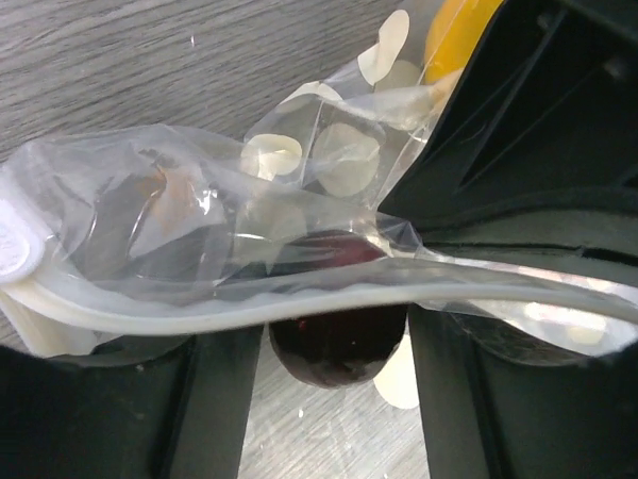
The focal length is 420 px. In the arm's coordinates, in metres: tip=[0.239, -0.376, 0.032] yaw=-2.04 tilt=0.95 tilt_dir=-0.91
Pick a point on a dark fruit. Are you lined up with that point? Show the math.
Dark fruit: pixel (330, 350)
Where the gripper would land, going straight down: (315, 263)
Offset right in the picture ≈ -0.021 m (measured in the arm's xy plane; from this camera angle, the point appears right of the landing spot)
Offset up in the picture ≈ -0.015 m
Picture right, in the arm's axes = (cos(yaw), sin(yaw)) = (cos(-2.04), sin(-2.04)) = (-0.452, -0.892)
Picture up, in the arm's axes = (-sin(yaw), cos(yaw)) = (0.892, -0.452)
Move = offset right · picture right + offset up · picture up = -0.021 · (-0.452, -0.892) + (-0.015) · (0.892, -0.452) = (-0.004, 0.026) m
Goal = tip + move = (0.239, -0.376) + (-0.004, 0.026) = (0.235, -0.350) m
Distance to move = √((-0.004)² + 0.026²) = 0.026 m
Lined up (within 0.02 m)? 0.026 ≥ 0.02, so no
